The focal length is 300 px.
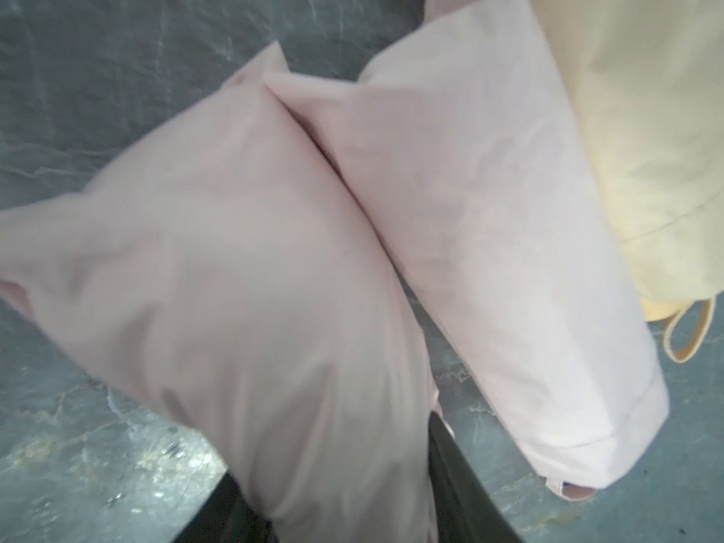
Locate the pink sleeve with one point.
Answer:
(235, 283)

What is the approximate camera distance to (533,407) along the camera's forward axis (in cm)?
10.8

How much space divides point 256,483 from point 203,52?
4.28 inches

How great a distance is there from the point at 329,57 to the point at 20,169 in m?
0.091

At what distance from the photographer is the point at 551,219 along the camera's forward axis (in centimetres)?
7.9

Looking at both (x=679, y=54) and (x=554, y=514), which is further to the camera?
(x=554, y=514)

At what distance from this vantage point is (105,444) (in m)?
0.092

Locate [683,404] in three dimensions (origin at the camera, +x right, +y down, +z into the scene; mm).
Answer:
(209, 81, 212)

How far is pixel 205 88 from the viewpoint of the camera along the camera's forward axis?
8.6 centimetres

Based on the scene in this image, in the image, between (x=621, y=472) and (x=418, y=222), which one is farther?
(x=621, y=472)

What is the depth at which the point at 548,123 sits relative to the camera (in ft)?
0.242

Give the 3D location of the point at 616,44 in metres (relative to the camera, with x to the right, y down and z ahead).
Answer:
(0.071, -0.060, 0.088)

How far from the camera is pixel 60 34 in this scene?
0.073 m

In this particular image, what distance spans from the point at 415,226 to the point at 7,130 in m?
0.107

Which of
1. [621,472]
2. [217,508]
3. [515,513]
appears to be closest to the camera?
[217,508]

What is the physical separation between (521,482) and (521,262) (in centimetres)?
14.1

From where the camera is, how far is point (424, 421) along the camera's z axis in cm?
8.3

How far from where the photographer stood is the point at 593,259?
8.9cm
